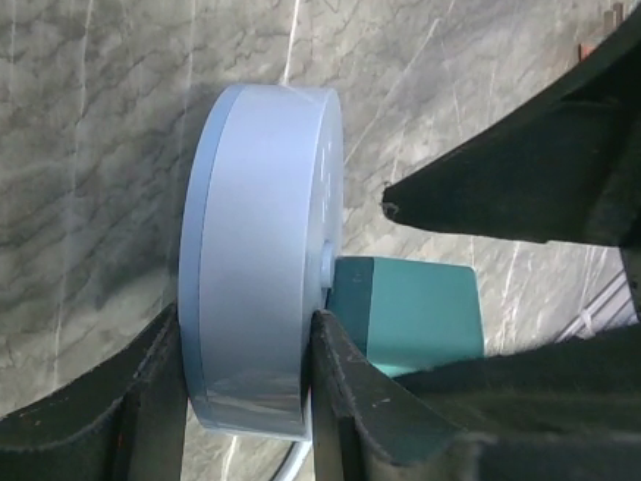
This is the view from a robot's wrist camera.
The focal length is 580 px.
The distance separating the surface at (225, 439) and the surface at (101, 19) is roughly 16.4cm.
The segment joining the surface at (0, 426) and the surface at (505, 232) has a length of 16.4cm.
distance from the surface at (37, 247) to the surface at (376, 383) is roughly 11.2cm
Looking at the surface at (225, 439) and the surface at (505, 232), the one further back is the surface at (225, 439).
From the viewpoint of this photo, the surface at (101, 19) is 15.6cm away.
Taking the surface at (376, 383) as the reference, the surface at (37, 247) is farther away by 6.2cm.
